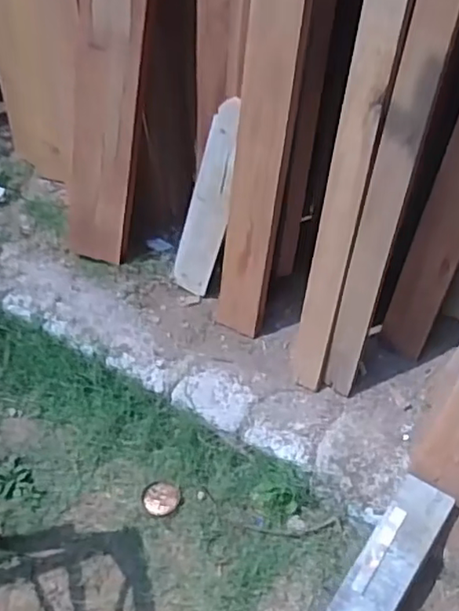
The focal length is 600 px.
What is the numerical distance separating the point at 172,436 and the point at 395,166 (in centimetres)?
82.8

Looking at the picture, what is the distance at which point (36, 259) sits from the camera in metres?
1.915

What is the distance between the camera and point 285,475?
140.2cm

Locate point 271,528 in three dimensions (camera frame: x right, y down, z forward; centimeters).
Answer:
(9.7, 52.8, 136.3)

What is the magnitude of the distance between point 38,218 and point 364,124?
1.163 metres

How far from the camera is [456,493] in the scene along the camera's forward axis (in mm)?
1232

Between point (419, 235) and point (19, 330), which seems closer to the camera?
point (419, 235)

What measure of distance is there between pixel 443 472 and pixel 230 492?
0.510 meters

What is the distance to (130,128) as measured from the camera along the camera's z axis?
5.443ft

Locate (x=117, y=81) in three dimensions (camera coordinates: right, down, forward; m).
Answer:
(-0.266, -0.531, 1.610)

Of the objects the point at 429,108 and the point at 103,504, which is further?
the point at 103,504

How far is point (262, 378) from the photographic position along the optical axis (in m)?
1.570

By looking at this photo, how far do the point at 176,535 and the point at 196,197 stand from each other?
851 mm

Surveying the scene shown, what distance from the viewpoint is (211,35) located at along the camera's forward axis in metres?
1.545

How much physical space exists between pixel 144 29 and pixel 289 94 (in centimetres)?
43.2

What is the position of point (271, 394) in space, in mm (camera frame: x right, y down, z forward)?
(108, 232, 1540)

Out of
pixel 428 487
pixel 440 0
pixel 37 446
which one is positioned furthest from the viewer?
pixel 37 446

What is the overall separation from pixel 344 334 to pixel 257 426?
312 mm

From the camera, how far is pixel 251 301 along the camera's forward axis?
5.341 ft

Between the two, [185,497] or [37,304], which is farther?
[37,304]

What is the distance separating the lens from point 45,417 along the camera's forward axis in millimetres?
1640

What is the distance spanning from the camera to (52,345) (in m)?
1.730

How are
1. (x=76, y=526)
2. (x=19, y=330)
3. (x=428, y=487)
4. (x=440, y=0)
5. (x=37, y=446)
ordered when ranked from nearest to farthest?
(x=440, y=0) → (x=428, y=487) → (x=76, y=526) → (x=37, y=446) → (x=19, y=330)
